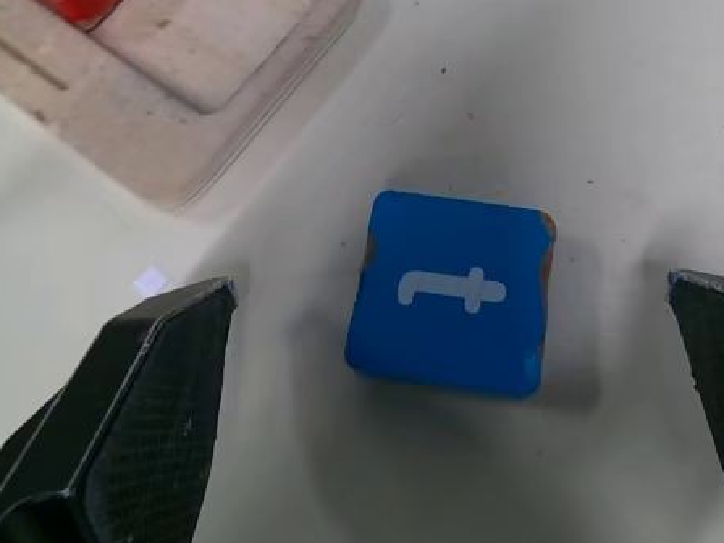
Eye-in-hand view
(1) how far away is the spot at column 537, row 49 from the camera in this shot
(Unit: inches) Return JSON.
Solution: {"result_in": 5}
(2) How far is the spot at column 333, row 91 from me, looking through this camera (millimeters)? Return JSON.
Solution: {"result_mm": 133}
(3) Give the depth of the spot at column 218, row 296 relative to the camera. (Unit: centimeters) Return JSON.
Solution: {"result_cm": 9}
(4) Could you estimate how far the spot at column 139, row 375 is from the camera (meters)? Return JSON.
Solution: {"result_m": 0.07}
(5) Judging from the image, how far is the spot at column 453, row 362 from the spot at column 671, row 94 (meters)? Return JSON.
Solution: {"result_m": 0.08}
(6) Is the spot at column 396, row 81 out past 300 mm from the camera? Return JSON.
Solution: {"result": false}
